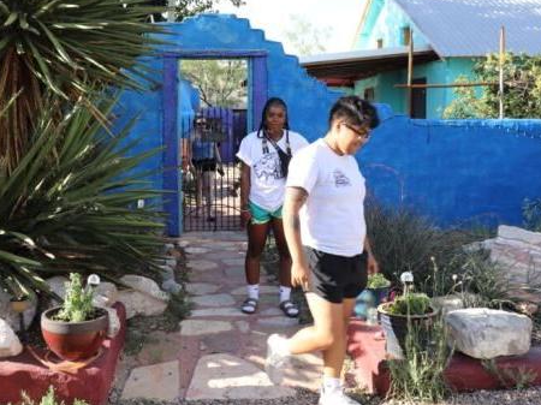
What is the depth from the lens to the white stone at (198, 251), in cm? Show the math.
Edge pixels: (184, 250), (208, 251)
Real span across the view ~ 26.5 cm
Span in the image = sqrt((208 - 184)**2 + (251 - 250)**2) = 24 px
Focal length ~ 670 px
Depth = focal length * real span / span in the image = 670 * 26.5 / 24 = 739.8 cm
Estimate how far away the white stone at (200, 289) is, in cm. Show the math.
Edge pixels: (185, 289), (218, 289)
Real span across the view ~ 29.1 cm
Span in the image = 218 - 185 = 33 px
Depth = focal length * real span / span in the image = 670 * 29.1 / 33 = 590.8 cm
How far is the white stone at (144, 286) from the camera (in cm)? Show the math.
Edge pixels: (120, 278), (169, 296)
Real span across the view ~ 38.2 cm
Span in the image = sqrt((169 - 120)**2 + (296 - 278)**2) = 52 px
Depth = focal length * real span / span in the image = 670 * 38.2 / 52 = 492.2 cm
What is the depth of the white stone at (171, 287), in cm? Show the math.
Edge pixels: (162, 282), (181, 291)
Real span across the view ~ 17.6 cm
Span in the image = sqrt((181 - 162)**2 + (291 - 282)**2) = 21 px
Depth = focal length * real span / span in the image = 670 * 17.6 / 21 = 561.5 cm
